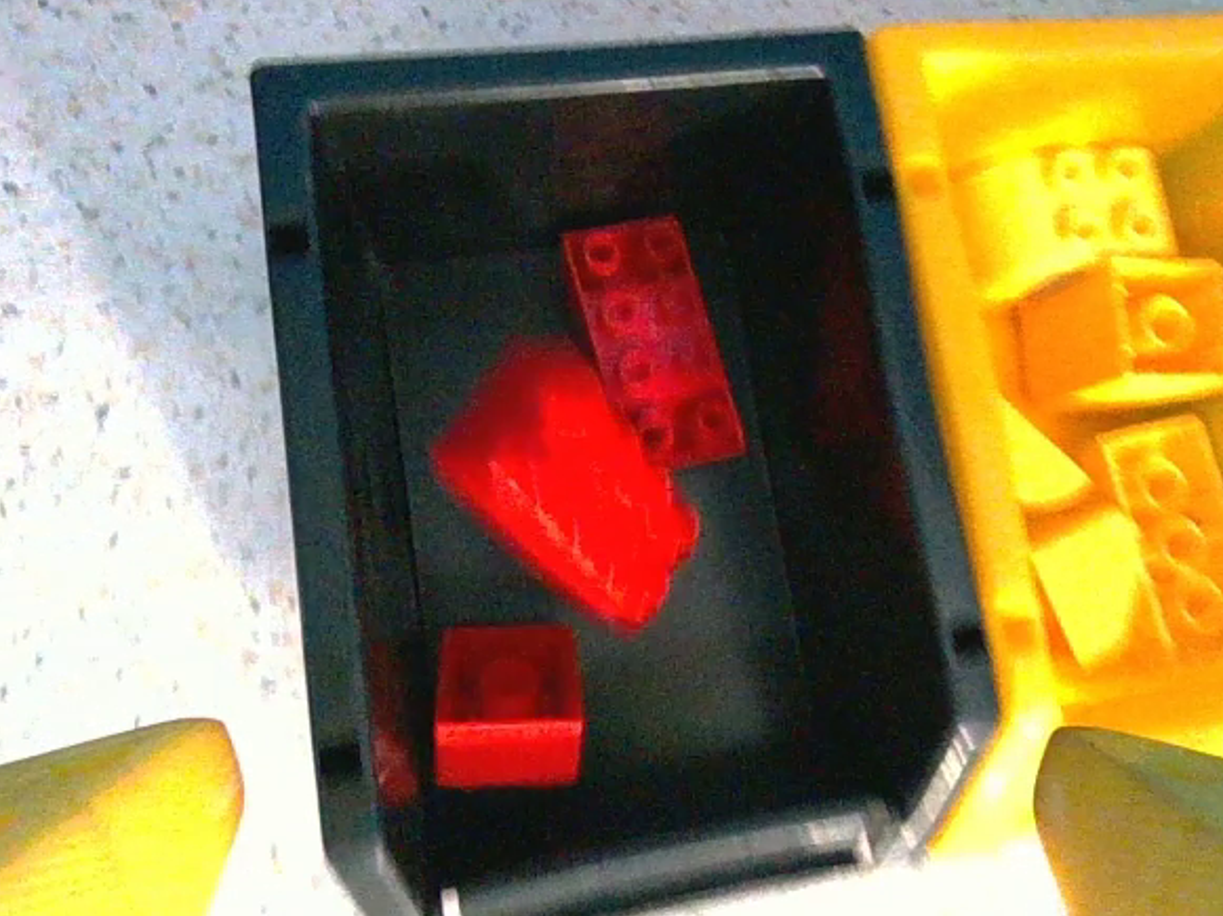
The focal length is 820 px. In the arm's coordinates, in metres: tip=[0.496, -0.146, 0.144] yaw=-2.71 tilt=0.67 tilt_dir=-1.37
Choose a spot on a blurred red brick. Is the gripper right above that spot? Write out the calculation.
Blurred red brick: at (565, 485)
Spot straight below the gripper: (564, 693)
Error right in the image ≈ -0.002 m
Error up in the image ≈ 0.045 m
Image right, in the arm's axes = (cos(yaw), sin(yaw)) = (cos(-2.71), sin(-2.71)) = (-0.908, -0.418)
Image up, in the arm's axes = (-sin(yaw), cos(yaw)) = (0.418, -0.908)
Move = error right × image right + error up × image up = -0.002 × (-0.908, -0.418) + 0.045 × (0.418, -0.908) = (0.021, -0.040) m
New position = tip + move = (0.496, -0.146) + (0.021, -0.040) = (0.517, -0.186) m
Length of the move = √(0.021² + (-0.040)²) = 0.045 m
Lined up (within 0.02 m)? 0.045 ≥ 0.02, so no
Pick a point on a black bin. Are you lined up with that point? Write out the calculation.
Black bin: at (287, 386)
Spot straight below the gripper: (564, 693)
Error right in the image ≈ -0.052 m
Error up in the image ≈ 0.056 m
Image right, in the arm's axes = (cos(yaw), sin(yaw)) = (cos(-2.71), sin(-2.71)) = (-0.908, -0.418)
Image up, in the arm's axes = (-sin(yaw), cos(yaw)) = (0.418, -0.908)
Move = error right × image right + error up × image up = -0.052 × (-0.908, -0.418) + 0.056 × (0.418, -0.908) = (0.071, -0.029) m
New position = tip + move = (0.496, -0.146) + (0.071, -0.029) = (0.567, -0.175) m
Length of the move = √(0.071² + (-0.029)²) = 0.077 m
Lined up (within 0.02 m)? 0.077 ≥ 0.02, so no
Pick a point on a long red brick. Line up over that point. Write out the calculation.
Long red brick: at (655, 344)
Spot straight below the gripper: (564, 693)
Error right in the image ≈ 0.022 m
Error up in the image ≈ 0.084 m
Image right, in the arm's axes = (cos(yaw), sin(yaw)) = (cos(-2.71), sin(-2.71)) = (-0.908, -0.418)
Image up, in the arm's axes = (-sin(yaw), cos(yaw)) = (0.418, -0.908)
Move = error right × image right + error up × image up = 0.022 × (-0.908, -0.418) + 0.084 × (0.418, -0.908) = (0.015, -0.085) m
New position = tip + move = (0.496, -0.146) + (0.015, -0.085) = (0.511, -0.231) m
Length of the move = √(0.015² + (-0.085)²) = 0.086 m
Lined up already (within 0.02 m)? 0.086 ≥ 0.02, so no
